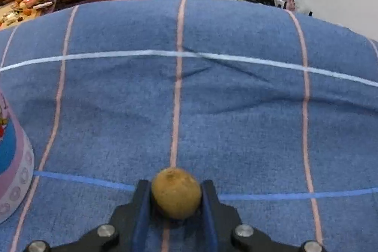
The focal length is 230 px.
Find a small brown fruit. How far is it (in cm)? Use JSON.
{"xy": [176, 198], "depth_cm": 10.4}
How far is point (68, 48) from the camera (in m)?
0.156
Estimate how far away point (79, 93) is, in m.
0.155
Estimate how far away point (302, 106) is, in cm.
14.2
